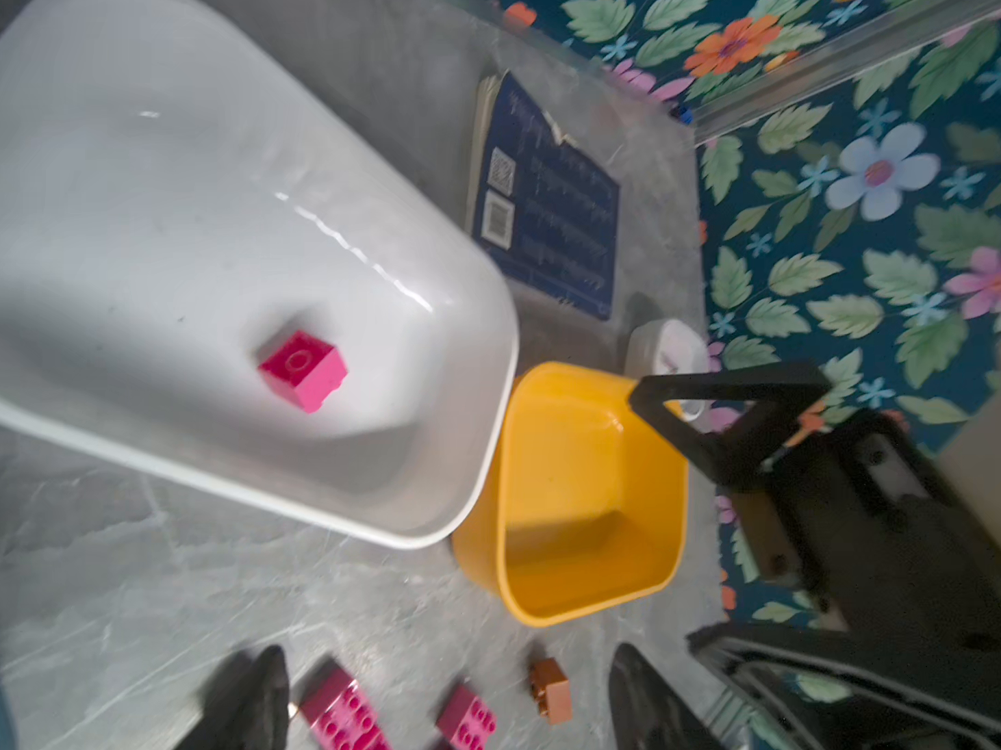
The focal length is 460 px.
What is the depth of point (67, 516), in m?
0.201
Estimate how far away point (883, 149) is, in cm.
50.5
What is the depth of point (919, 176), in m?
0.488
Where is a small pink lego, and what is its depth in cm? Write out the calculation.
Position in the image: (304, 369)
Edges: (281, 396), (329, 344)
Size in the image = √((329 − 281)² + (396 − 344)²) = 71 px
Physical size ≈ 3.5 cm
Depth = focal length × physical size / size in the image = 460 × 3.5 / 71 = 22.7 cm
